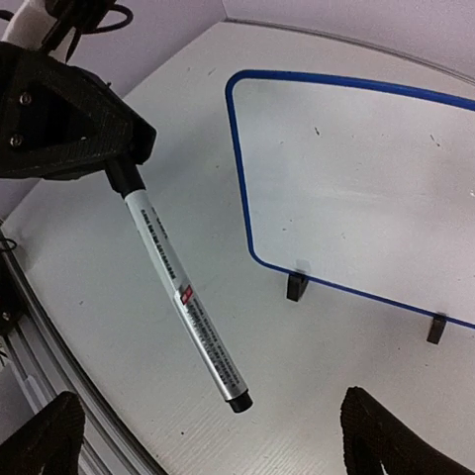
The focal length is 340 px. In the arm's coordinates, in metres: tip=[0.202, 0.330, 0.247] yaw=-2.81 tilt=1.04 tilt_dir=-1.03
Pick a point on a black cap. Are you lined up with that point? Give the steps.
Black cap: at (237, 406)
Going straight down, the gripper lands at: (296, 416)
Offset right in the image ≈ -0.004 m
Offset up in the image ≈ 0.004 m
Image right, in the arm's axes = (cos(yaw), sin(yaw)) = (cos(-2.81), sin(-2.81)) = (-0.946, -0.326)
Image up, in the arm's axes = (-sin(yaw), cos(yaw)) = (0.326, -0.946)
Move = offset right · image right + offset up · image up = -0.004 · (-0.946, -0.326) + 0.004 · (0.326, -0.946) = (0.005, -0.002) m
New position = tip + move = (0.202, 0.330) + (0.005, -0.002) = (0.207, 0.328) m
Distance to move = √(0.005² + (-0.002)²) = 0.005 m
Lined up (within 0.02 m)? 0.005 < 0.02, so yes
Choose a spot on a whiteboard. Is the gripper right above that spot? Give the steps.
Whiteboard: at (388, 192)
Going straight down, the gripper lands at: (296, 416)
Offset right in the image ≈ 0.100 m
Offset up in the image ≈ 0.143 m
Image right, in the arm's axes = (cos(yaw), sin(yaw)) = (cos(-2.81), sin(-2.81)) = (-0.946, -0.326)
Image up, in the arm's axes = (-sin(yaw), cos(yaw)) = (0.326, -0.946)
Move = offset right · image right + offset up · image up = 0.100 · (-0.946, -0.326) + 0.143 · (0.326, -0.946) = (-0.048, -0.168) m
New position = tip + move = (0.202, 0.330) + (-0.048, -0.168) = (0.154, 0.162) m
Distance to move = √((-0.048)² + (-0.168)²) = 0.175 m
Lined up (within 0.02 m)? 0.175 ≥ 0.02, so no
